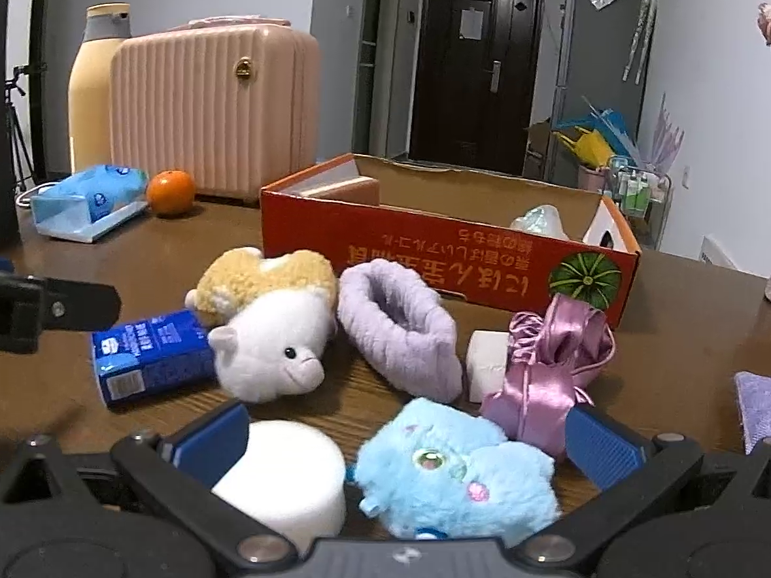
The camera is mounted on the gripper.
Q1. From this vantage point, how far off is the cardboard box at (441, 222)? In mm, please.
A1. Somewhere near 376 mm.

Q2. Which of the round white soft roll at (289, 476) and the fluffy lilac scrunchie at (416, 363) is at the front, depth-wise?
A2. The closer one is the round white soft roll.

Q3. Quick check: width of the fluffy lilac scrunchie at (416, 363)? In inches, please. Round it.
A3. Close to 2 in.

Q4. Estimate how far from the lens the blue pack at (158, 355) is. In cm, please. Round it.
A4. The camera is 25 cm from the blue pack at (158, 355).

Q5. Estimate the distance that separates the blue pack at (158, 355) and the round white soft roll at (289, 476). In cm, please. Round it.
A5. Close to 12 cm.

